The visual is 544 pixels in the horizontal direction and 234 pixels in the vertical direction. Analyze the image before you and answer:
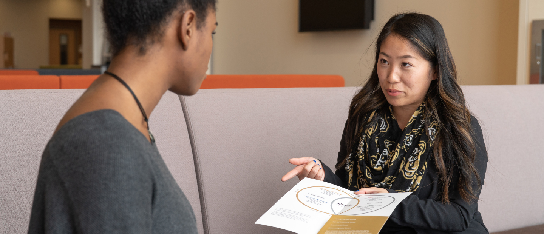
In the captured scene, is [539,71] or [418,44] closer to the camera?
[418,44]

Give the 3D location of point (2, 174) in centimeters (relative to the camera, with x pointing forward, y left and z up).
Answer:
(113, 73, -16)

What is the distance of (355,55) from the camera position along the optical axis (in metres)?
5.14

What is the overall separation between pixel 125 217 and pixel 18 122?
0.89 m

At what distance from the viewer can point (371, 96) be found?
4.71 feet

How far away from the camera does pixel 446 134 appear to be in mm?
1185

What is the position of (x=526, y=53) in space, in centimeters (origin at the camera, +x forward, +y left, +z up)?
(320, -194, 48)

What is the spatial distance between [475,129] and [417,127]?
16cm

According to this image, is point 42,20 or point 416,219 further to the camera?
point 42,20

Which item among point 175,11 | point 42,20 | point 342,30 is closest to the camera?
point 175,11

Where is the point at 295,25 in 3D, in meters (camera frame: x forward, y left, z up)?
(5.75, -0.32, 1.26)

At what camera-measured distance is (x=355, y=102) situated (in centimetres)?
144

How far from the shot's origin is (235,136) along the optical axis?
145 centimetres

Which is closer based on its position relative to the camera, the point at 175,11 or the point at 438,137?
the point at 175,11

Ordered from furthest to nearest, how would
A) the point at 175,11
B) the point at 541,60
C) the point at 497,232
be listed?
1. the point at 541,60
2. the point at 497,232
3. the point at 175,11

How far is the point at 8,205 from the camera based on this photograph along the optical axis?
1132mm

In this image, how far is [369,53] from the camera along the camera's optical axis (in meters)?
4.99

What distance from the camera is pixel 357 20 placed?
493 cm

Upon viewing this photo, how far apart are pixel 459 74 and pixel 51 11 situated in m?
13.5

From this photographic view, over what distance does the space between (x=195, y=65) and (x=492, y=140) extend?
5.21 feet

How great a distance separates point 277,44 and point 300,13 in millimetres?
652

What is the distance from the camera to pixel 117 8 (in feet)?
1.75

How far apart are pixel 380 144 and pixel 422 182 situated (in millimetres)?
180
